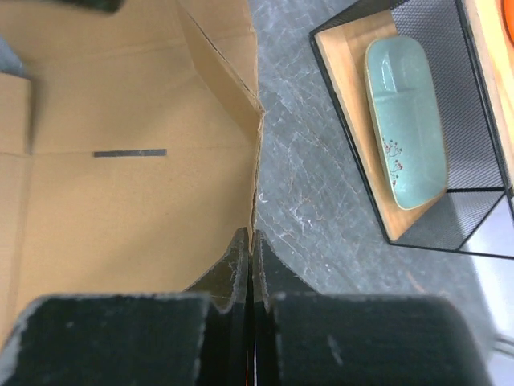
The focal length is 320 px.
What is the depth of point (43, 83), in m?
0.217
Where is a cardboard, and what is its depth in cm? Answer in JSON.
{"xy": [129, 82], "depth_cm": 19.4}
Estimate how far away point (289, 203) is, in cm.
35.3
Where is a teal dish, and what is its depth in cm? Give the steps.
Pixel: (405, 118)
Endpoints: (389, 38), (423, 203)
Size in the image = sqrt((423 - 389)**2 + (203 - 38)**2) = 168 px
Actual size ~ 21.7 cm
Depth = focal length * actual size / size in the image = 320 * 21.7 / 168 = 41.3 cm
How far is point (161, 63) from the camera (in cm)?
18.6
